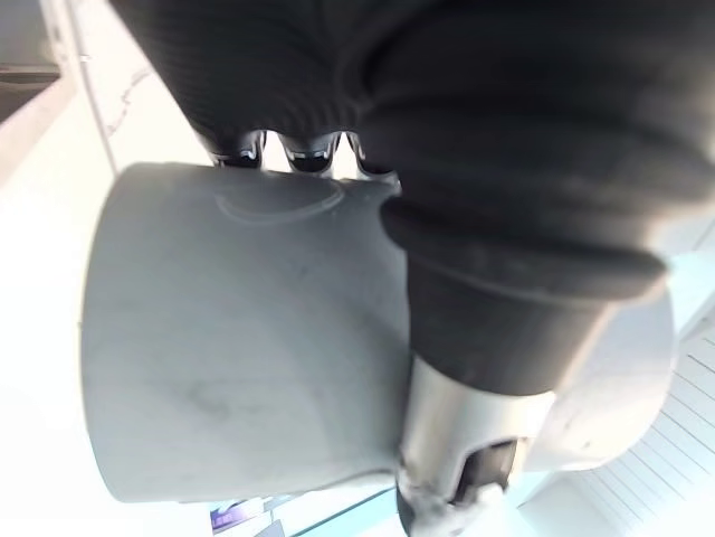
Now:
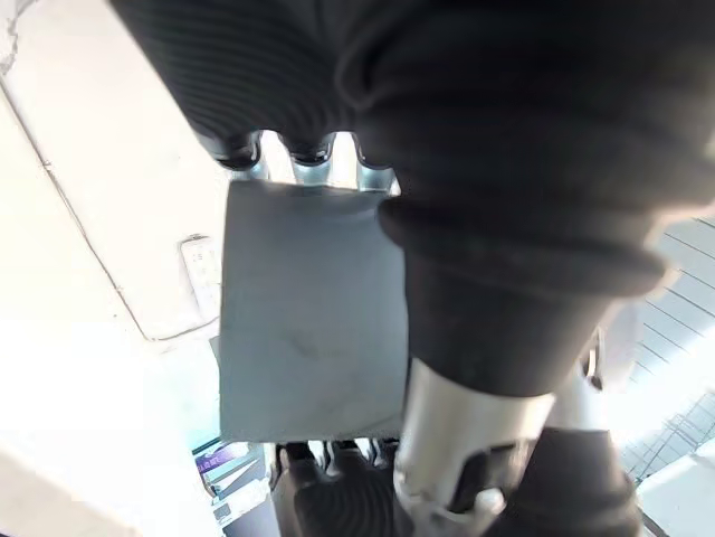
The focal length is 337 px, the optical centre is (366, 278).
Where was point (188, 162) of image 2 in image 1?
hidden
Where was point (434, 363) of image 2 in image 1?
on the gripper
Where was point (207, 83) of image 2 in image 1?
on the gripper
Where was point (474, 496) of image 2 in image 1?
on the gripper
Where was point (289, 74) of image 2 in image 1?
on the gripper
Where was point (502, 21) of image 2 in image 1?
on the gripper
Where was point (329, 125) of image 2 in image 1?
on the gripper
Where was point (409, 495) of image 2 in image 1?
on the gripper
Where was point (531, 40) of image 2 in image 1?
on the gripper
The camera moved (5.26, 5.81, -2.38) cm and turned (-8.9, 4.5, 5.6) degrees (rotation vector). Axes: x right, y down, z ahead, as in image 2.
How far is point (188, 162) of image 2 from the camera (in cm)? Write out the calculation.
Same point in image 1: hidden, so can't triangulate
Estimated depth ≈ 64.9 cm
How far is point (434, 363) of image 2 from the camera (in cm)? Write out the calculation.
Same point in image 1: it moves with the camera, so can't triangulate
Estimated depth ≈ 6.3 cm
